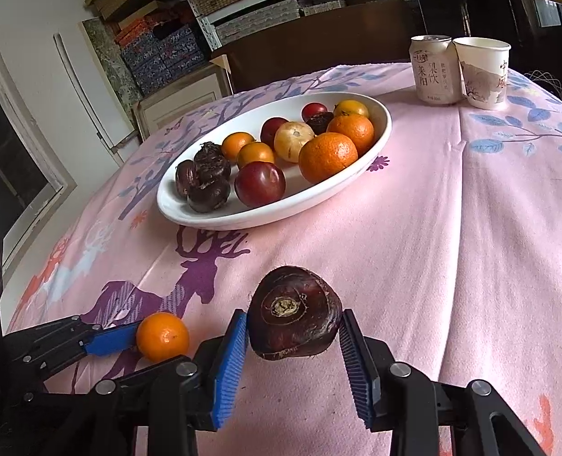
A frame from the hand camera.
When you look at this photo, can you tell me which of the two, the dark nut at <295, 314> or the surface at <116, 349>, is positioned farther away from the camera that took it?
The surface at <116, 349>.

Need depth of the surface at <243, 270> from the camera. (Unit: centimetres)
20.6 centimeters.

Give the depth of the surface at <313, 377> relative to the camera. (Unit: centimetres)
13.0 centimeters.

Tell me the distance between the camera and the surface at <251, 65>. (Unit: centimetres)
110.7 centimeters.

Relative to the camera, is the surface at <74, 215> nearer than the surface at <181, 315>? Answer yes or no.
No.

